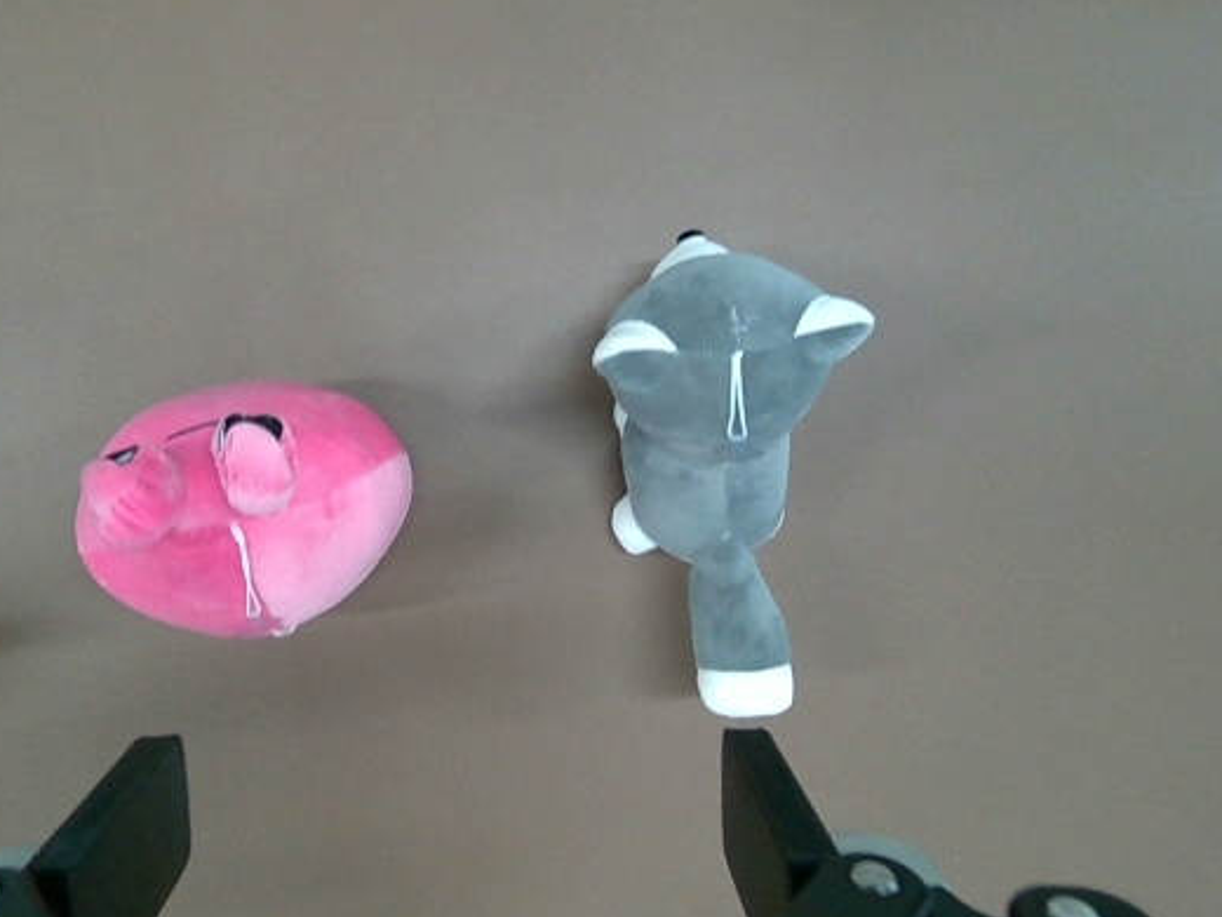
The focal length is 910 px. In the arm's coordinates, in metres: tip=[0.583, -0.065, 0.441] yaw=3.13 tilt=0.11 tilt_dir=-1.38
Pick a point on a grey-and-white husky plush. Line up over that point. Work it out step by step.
Grey-and-white husky plush: at (722, 417)
Spot straight below the gripper: (509, 499)
Gap right in the image ≈ 0.112 m
Gap up in the image ≈ 0.054 m
Image right, in the arm's axes = (cos(yaw), sin(yaw)) = (cos(3.13), sin(3.13)) = (-1.000, 0.012)
Image up, in the arm's axes = (-sin(yaw), cos(yaw)) = (-0.012, -1.000)
Move = gap right · image right + gap up · image up = 0.112 · (-1.000, 0.012) + 0.054 · (-0.012, -1.000) = (-0.113, -0.053) m
Goal = tip + move = (0.583, -0.065) + (-0.113, -0.053) = (0.470, -0.118) m
Length of the move = √((-0.113)² + (-0.053)²) = 0.125 m
Lined up already (within 0.02 m)? 0.125 ≥ 0.02, so no
